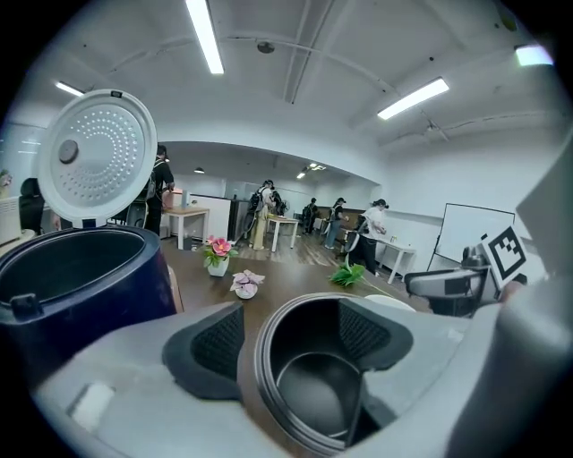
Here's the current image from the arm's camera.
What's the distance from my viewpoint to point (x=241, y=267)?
0.535 m.
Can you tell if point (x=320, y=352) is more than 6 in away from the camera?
Yes.
